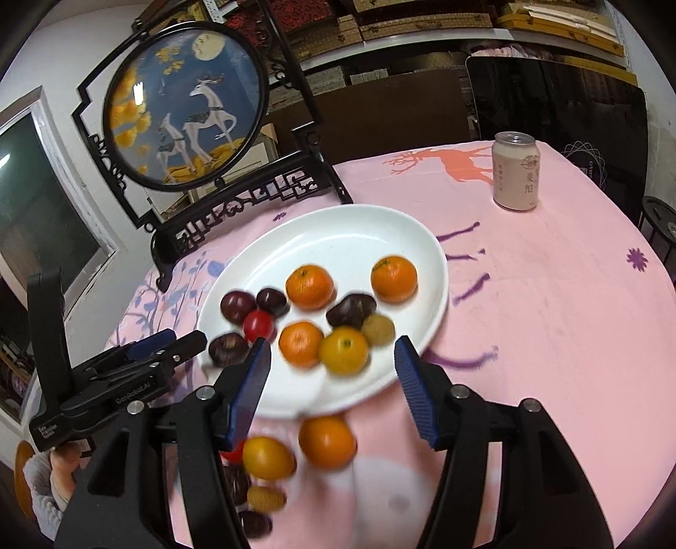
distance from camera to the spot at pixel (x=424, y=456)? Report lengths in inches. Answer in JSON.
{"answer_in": 5.3}
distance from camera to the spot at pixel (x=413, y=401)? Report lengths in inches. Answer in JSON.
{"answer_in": 3.5}
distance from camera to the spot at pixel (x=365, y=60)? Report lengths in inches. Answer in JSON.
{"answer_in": 31.5}
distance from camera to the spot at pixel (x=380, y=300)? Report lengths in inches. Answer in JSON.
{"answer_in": 9.3}
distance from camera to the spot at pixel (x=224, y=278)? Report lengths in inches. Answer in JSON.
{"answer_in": 11.9}
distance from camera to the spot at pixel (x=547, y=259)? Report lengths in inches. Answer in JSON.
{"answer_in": 7.8}
